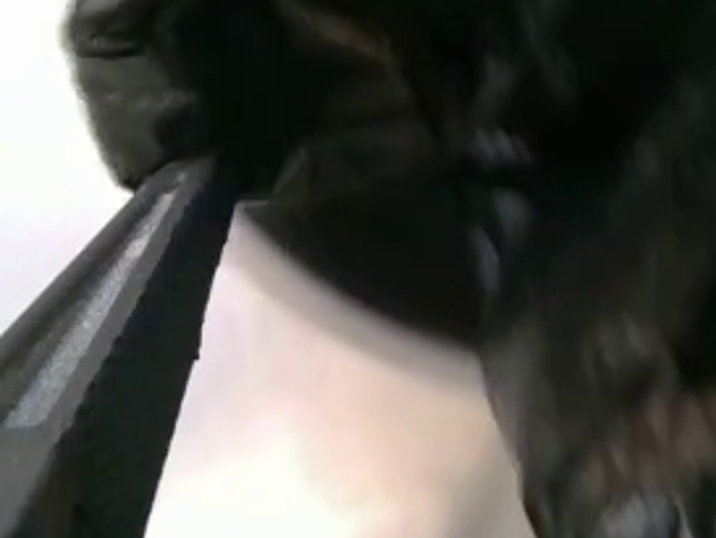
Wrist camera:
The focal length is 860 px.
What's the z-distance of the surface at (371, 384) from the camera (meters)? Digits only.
0.444
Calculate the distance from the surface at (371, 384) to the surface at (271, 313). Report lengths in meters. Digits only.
0.062
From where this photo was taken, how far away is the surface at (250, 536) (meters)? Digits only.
0.452
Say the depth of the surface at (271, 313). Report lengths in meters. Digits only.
0.448
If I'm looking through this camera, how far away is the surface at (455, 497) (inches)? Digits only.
17.8
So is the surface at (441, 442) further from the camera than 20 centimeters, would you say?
yes
